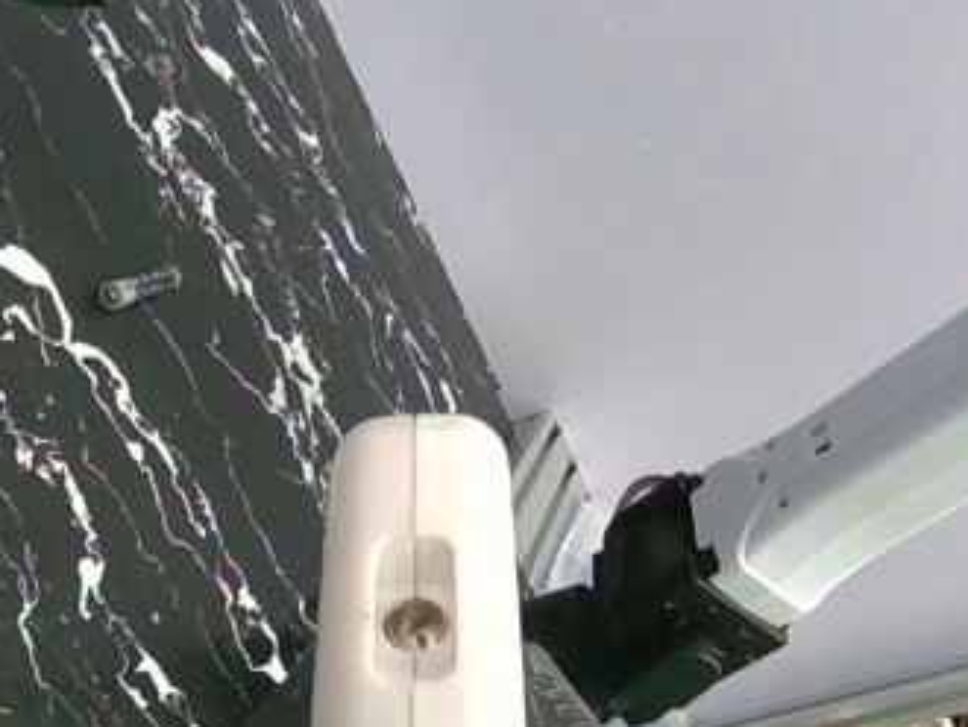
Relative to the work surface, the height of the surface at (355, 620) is 19 centimeters.
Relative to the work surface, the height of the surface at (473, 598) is 20 centimeters.
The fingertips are 17 centimeters off the work surface.
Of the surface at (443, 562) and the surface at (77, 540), the surface at (77, 540) is lower.
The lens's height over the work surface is 24 centimeters.
